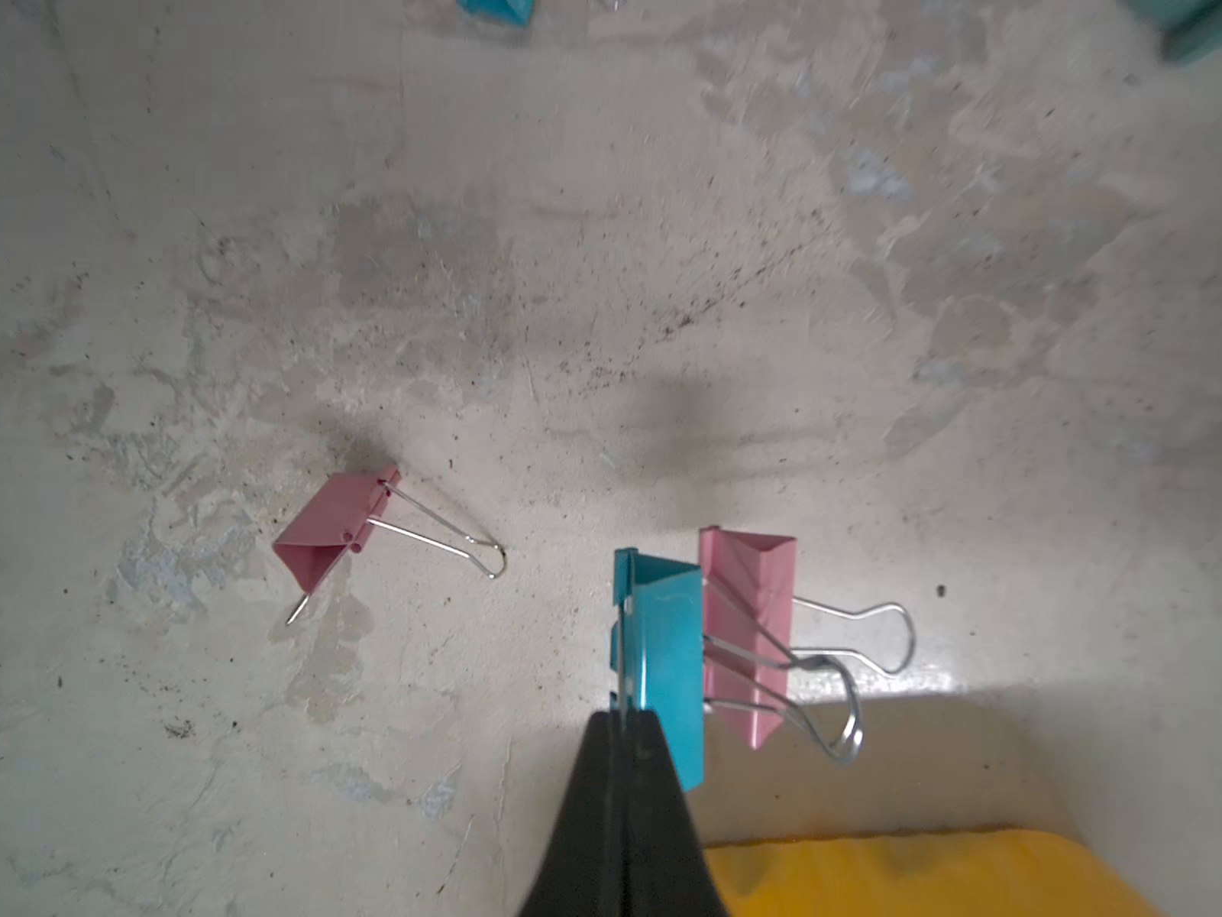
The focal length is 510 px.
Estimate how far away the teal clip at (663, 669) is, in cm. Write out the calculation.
True size ≈ 2.0 cm
Opposite edges: (616, 670), (703, 669)
Size in pixels = √((703 - 616)² + (670 - 669)²) = 87 px
Distance from the camera = focal length · true size / size in pixels = 510 · 2.0 / 87 = 11.7 cm
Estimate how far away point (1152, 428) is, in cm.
18.4
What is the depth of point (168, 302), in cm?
20.4
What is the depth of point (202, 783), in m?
0.227
